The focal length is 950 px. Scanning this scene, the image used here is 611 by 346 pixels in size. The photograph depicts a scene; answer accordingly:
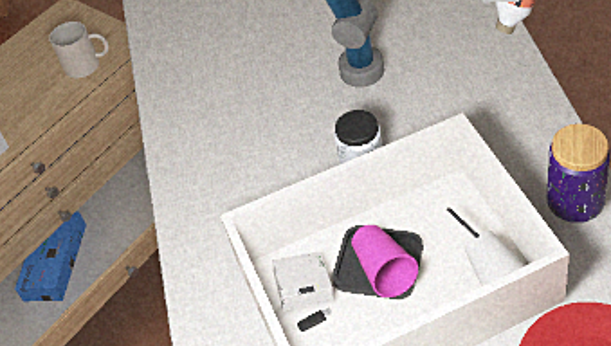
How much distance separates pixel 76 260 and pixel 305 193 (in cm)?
113.8

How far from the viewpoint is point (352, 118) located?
152.2cm

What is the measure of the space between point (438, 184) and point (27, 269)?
3.945ft

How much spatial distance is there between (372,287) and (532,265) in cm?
26.1

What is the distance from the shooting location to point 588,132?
137.5cm

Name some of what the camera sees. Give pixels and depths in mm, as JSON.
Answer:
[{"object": "cup", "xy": [375, 253], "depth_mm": 1378}, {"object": "box", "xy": [301, 280], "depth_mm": 1409}, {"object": "jar", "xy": [577, 173], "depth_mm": 1354}]

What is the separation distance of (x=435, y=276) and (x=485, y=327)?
0.132m

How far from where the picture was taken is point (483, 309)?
4.213 feet

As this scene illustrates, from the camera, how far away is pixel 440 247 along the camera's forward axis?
1.456m

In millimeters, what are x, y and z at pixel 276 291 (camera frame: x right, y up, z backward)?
(-41, -175, -1456)

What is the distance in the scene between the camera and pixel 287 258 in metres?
1.447

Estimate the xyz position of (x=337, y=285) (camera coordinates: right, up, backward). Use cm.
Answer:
(4.9, -16.6, -142.9)

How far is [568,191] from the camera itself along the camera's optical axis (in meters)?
1.389

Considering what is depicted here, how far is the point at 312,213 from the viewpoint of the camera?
147.4cm

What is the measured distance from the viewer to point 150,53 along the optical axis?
1841 mm
